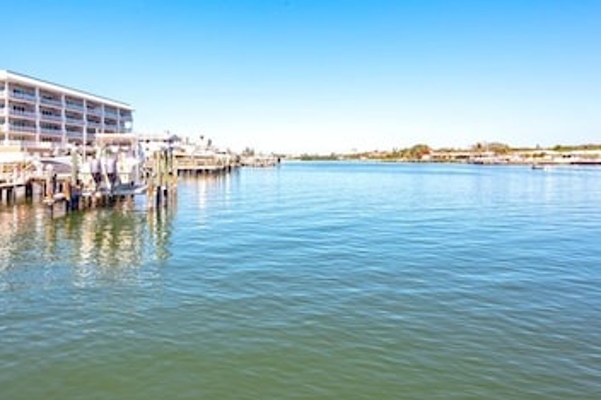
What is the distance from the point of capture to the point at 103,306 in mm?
14301

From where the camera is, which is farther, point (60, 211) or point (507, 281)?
point (60, 211)

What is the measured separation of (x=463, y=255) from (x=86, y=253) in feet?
57.3

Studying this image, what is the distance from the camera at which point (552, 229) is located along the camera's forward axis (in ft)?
107

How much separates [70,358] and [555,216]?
38.6 metres

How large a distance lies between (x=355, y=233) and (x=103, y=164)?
24.9 m

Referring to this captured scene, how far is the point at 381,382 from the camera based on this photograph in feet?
33.6

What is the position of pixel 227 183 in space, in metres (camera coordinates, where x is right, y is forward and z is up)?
(-11.52, 73.76, 2.61)

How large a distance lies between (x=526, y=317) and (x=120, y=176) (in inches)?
1518

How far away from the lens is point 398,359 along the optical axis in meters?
11.3

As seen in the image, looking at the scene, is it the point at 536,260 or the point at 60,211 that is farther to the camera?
the point at 60,211

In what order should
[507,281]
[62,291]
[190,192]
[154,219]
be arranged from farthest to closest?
[190,192]
[154,219]
[507,281]
[62,291]

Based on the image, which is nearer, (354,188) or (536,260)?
(536,260)

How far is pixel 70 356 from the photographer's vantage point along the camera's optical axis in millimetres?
10776

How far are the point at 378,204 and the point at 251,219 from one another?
16.7 metres

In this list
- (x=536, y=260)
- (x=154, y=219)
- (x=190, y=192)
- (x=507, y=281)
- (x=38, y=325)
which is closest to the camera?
(x=38, y=325)

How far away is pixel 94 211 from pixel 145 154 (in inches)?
1203

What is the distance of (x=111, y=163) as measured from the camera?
139 ft

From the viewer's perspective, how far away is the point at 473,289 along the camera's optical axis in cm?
1725

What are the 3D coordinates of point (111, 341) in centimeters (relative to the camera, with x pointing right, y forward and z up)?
(-468, 1176, -345)

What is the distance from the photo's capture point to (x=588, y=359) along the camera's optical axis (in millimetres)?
11773

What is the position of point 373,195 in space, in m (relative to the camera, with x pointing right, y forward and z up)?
(8.24, 57.22, 0.64)

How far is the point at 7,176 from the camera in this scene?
45.3 m
